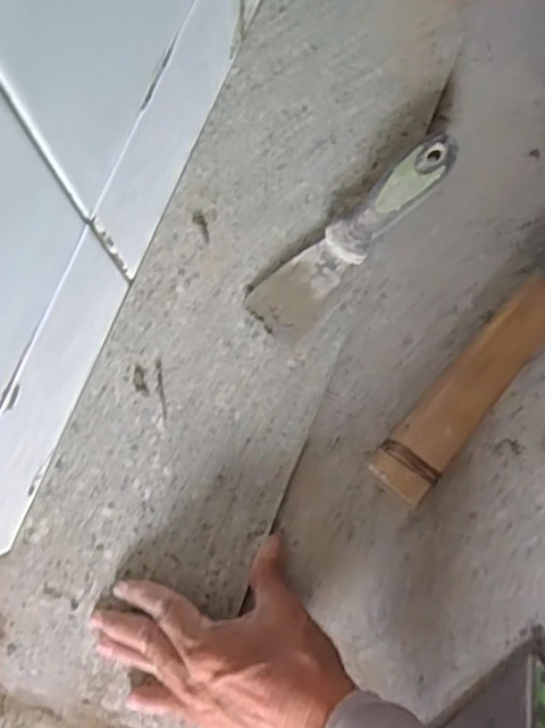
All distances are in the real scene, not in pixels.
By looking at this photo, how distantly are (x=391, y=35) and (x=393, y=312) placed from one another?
20.4cm

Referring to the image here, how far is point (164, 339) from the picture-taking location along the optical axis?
467mm

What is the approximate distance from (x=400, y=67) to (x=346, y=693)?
1.353ft

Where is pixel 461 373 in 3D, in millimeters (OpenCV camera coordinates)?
(125, 6, 464)

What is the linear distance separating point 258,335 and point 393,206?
0.413 ft

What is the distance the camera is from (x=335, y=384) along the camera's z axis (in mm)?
480

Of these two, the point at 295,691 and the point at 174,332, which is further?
the point at 174,332

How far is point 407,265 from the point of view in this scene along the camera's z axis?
1.613 ft

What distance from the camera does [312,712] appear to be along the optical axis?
0.372 metres

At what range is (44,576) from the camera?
0.449 metres

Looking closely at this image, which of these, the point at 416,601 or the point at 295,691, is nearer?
the point at 295,691

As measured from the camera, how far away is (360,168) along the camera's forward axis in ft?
1.599

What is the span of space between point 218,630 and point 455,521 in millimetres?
179

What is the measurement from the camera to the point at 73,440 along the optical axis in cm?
45.8

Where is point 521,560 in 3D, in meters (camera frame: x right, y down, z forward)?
(0.167, 0.132, 0.476)

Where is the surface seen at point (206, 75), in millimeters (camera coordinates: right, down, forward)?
(-44, -193, 448)

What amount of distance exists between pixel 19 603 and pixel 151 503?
10.9 cm

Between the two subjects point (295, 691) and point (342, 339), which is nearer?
point (295, 691)

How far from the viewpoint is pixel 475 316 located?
1.616 feet

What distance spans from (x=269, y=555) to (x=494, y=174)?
0.310m

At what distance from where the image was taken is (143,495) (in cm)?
45.7
